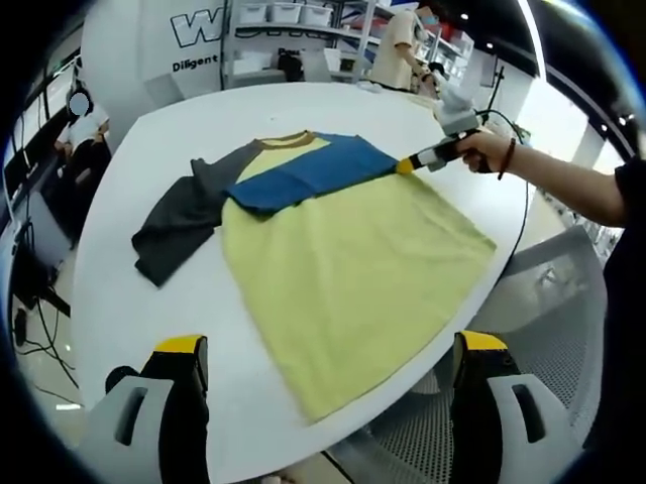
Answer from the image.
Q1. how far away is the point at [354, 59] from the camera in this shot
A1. 211.4 centimetres, roughly.

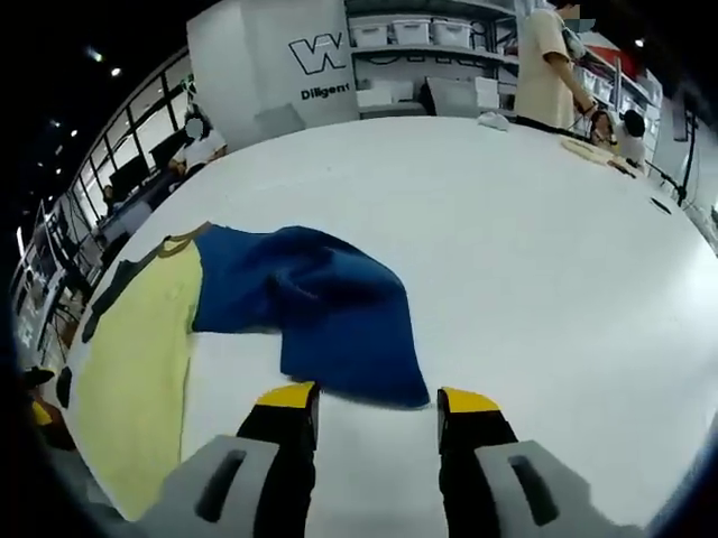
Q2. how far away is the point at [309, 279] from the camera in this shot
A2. 16.6 centimetres, roughly.

